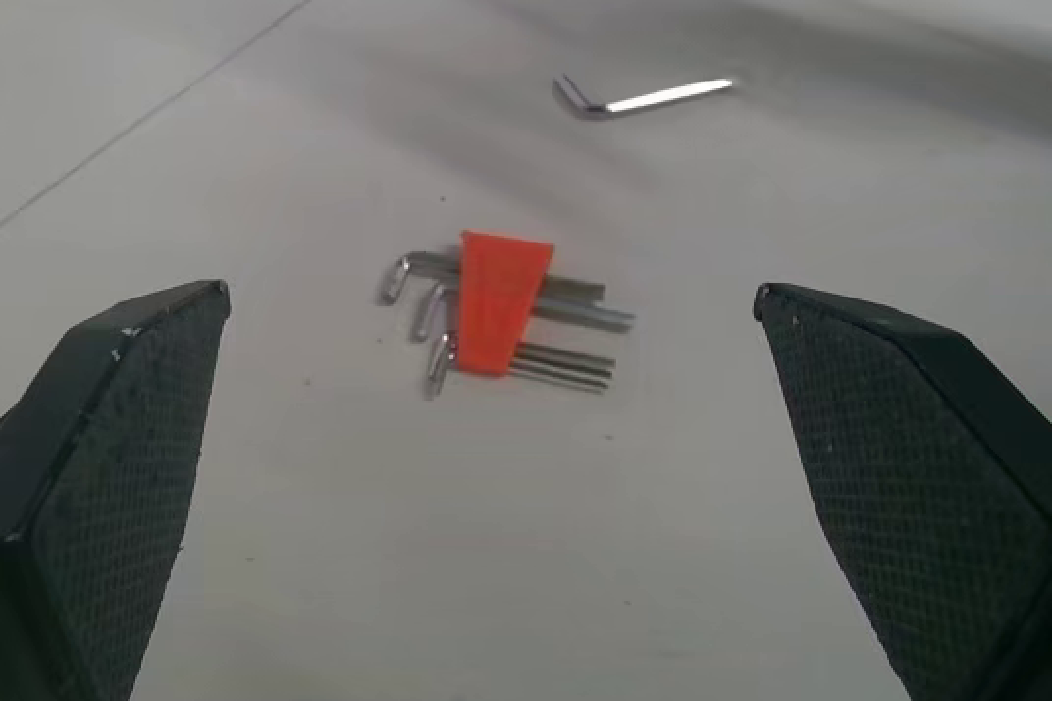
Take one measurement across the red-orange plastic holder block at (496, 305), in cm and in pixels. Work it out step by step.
Actual size ≈ 2.1 cm
Edge pixels: (459, 300), (531, 311)
Size in the image = √((531 - 459)² + (311 - 300)²) = 73 px
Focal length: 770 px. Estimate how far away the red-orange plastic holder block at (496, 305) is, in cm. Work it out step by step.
Depth = focal length · actual size / size in the image = 770 · 2.1 / 73 = 22.2 cm
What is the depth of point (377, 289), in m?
0.237
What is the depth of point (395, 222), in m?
0.256
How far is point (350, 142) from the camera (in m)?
0.283
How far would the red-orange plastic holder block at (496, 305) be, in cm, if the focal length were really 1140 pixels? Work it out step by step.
Depth = focal length · actual size / size in the image = 1140 · 2.1 / 73 = 32.8 cm
